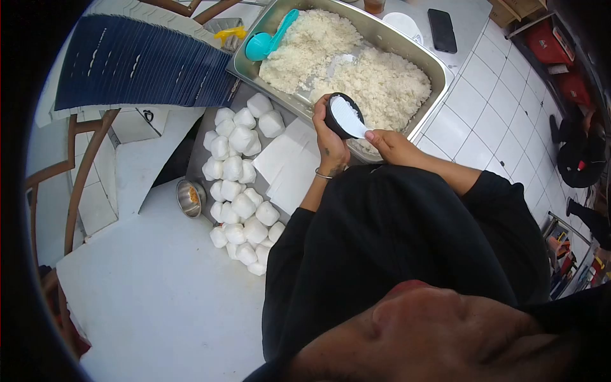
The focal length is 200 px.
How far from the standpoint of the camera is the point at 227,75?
1.559ft

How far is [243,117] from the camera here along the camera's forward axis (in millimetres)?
578

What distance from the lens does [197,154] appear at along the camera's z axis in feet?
2.191

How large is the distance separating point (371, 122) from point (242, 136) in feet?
1.230

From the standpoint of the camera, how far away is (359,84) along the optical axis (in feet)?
1.498

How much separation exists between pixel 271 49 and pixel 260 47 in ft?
0.121

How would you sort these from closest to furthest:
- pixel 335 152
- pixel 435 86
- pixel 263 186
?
pixel 335 152 → pixel 435 86 → pixel 263 186

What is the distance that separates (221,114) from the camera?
569 millimetres

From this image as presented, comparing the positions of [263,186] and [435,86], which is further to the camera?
[263,186]

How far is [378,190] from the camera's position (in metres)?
0.269

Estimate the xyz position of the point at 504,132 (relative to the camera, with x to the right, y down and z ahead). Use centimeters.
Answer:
(147.2, -47.8, 106.2)

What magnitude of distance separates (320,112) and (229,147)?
425mm

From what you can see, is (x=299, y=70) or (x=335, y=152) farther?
(x=299, y=70)

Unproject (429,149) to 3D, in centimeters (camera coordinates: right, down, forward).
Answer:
(75.2, -29.4, 127.0)

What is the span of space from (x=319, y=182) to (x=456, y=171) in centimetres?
25.5

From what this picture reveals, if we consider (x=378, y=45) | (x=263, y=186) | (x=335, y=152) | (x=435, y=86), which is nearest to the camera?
(x=335, y=152)

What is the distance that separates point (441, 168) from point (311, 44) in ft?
1.539

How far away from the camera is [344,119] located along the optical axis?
329mm

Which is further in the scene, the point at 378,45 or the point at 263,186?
the point at 263,186

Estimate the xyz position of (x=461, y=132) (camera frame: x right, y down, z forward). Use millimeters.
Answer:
(1022, -432, 1185)

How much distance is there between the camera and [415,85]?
0.412 meters

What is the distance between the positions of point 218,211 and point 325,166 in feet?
1.780

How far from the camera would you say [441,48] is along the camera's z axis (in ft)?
1.389
